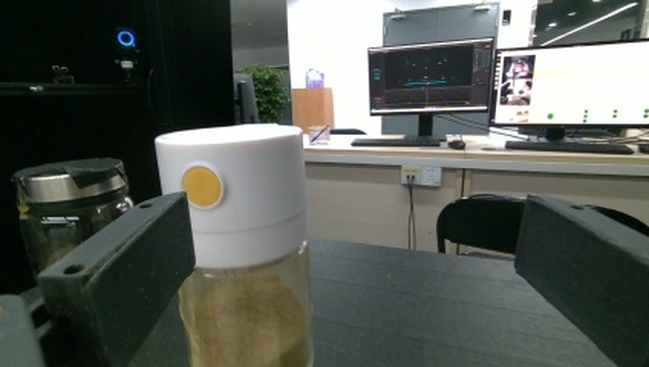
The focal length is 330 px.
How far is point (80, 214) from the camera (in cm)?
18.7
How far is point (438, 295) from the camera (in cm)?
23.7
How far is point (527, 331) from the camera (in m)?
0.20
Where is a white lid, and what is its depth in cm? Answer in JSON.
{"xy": [233, 164], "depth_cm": 11.3}
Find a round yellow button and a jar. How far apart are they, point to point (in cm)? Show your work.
Round yellow button: pixel (201, 181), depth ≈ 11.4 cm
Jar: pixel (72, 191), depth ≈ 18.3 cm
Gap across the image ≈ 9.7 cm
Depth gap = 18.3 − 11.4 = 6.9 cm
Total distance = √(gap across the image² + depth gap²) = √(9.7² + 6.9²) = 11.9 cm
